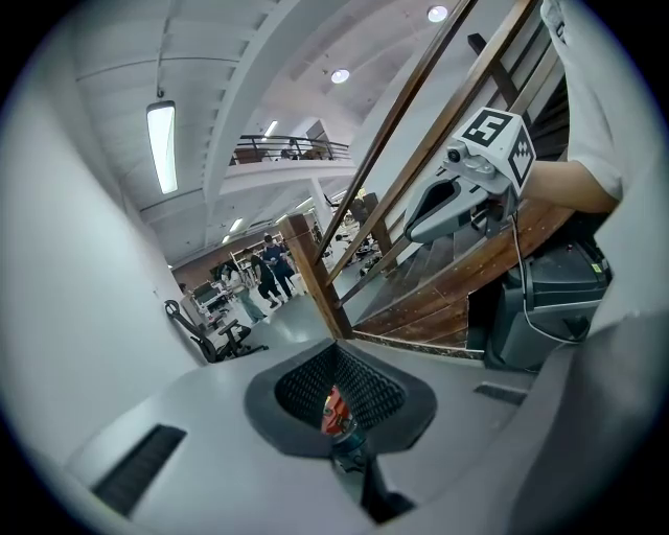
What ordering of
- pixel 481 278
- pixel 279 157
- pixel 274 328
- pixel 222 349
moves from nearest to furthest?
pixel 481 278 → pixel 222 349 → pixel 274 328 → pixel 279 157

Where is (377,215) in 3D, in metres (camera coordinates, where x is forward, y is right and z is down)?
(0.757, 0.216, -0.246)

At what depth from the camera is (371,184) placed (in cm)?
207.9

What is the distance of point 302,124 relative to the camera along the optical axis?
4659mm

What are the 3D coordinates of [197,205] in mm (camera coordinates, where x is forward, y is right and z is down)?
(2087, -2342, -1014)

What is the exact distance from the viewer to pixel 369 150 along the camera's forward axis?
625 millimetres

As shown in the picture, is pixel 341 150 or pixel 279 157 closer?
pixel 279 157

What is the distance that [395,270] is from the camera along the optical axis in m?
2.185

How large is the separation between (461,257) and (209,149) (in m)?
2.592

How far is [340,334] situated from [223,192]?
2940 mm

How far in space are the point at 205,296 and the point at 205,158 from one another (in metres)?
4.313

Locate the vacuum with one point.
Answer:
[335, 414]

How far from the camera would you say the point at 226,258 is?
5527 mm

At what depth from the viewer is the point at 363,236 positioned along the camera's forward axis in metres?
0.860

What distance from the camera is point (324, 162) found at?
408.4 centimetres

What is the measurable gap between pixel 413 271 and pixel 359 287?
653 millimetres

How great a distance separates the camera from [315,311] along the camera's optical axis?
236.7cm

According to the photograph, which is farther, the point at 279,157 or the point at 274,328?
the point at 279,157
